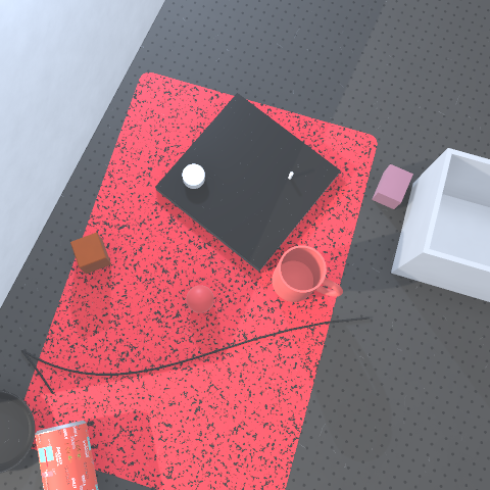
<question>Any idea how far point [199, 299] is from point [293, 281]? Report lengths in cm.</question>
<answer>approximately 16 centimetres</answer>
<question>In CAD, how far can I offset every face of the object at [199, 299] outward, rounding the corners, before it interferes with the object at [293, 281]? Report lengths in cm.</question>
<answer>approximately 10 centimetres</answer>
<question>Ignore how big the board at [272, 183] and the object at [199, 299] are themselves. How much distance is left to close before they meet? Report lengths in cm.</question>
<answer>approximately 7 centimetres</answer>
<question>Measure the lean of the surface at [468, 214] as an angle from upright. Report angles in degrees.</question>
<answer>approximately 90 deg</answer>
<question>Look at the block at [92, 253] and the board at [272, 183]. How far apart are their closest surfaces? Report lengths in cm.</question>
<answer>approximately 12 centimetres</answer>
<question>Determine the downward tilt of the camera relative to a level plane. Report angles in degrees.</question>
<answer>approximately 77 deg</answer>
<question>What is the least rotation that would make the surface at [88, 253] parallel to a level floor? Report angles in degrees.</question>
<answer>approximately 0 deg</answer>
